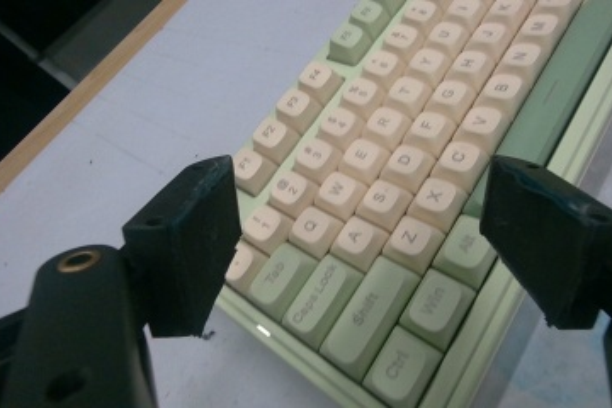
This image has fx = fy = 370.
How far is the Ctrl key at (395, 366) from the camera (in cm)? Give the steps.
Physical size ≈ 1.7 cm
Edges: (378, 356), (426, 384)
Apparent size = √((426 − 378)² + (384 − 356)²) = 56 px
Distance from the camera = focal length × physical size / apparent size = 370 × 1.7 / 56 = 11.2 cm
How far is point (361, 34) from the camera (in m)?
0.188
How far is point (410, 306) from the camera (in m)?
0.124
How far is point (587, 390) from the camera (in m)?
0.120
